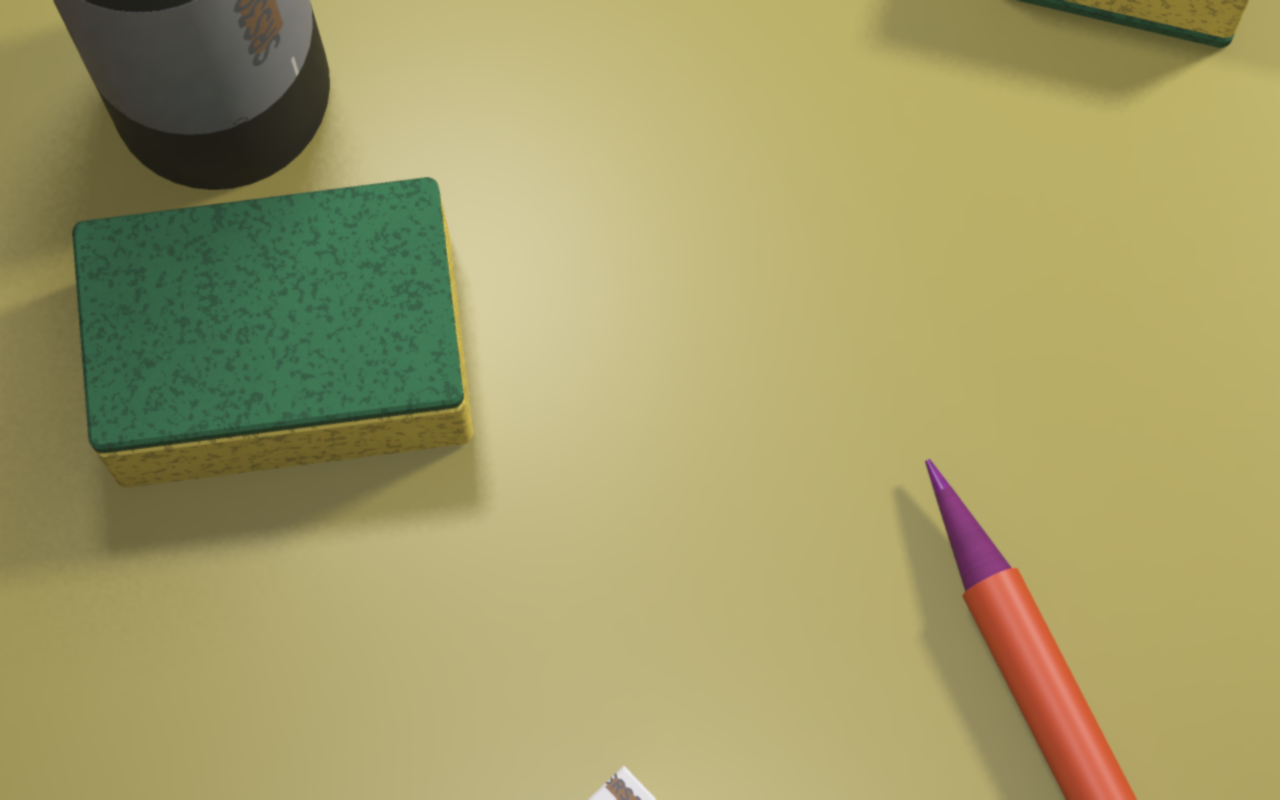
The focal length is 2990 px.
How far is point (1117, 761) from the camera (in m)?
0.741
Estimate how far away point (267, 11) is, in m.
0.722
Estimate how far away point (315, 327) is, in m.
0.746
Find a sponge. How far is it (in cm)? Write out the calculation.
Pixel: (271, 332)
Endpoints: (82, 357), (458, 309)
Span in the image = √((458 - 82)² + (357 - 309)²) = 379 px
Real span ≈ 9.4 cm
Distance from the camera = focal length × real span / span in the image = 2990 × 9.4 / 379 = 74.2 cm
